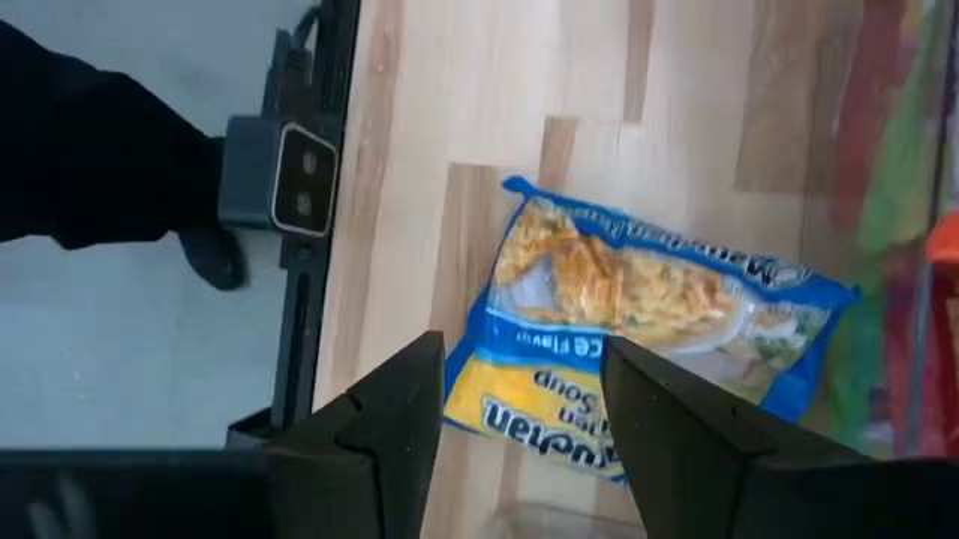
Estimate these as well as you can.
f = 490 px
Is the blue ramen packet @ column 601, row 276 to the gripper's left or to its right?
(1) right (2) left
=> 1
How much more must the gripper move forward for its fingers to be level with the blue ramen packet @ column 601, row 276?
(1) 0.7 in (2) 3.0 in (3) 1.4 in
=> 2
